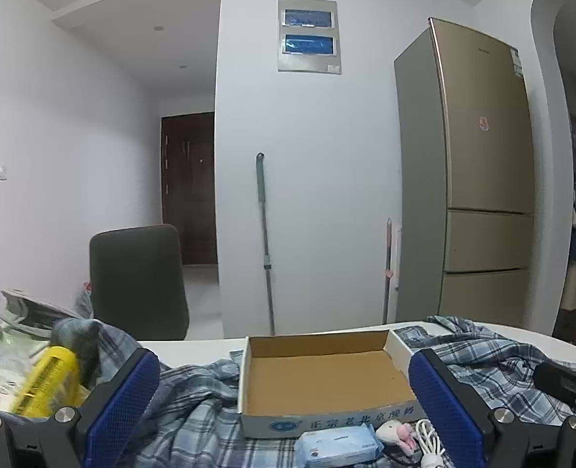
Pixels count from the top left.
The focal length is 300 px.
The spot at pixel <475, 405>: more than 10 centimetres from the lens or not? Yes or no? No
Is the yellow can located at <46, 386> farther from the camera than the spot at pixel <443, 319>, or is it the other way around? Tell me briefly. It would be the spot at pixel <443, 319>.
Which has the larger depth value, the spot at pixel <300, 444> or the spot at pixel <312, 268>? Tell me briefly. The spot at pixel <312, 268> is deeper.
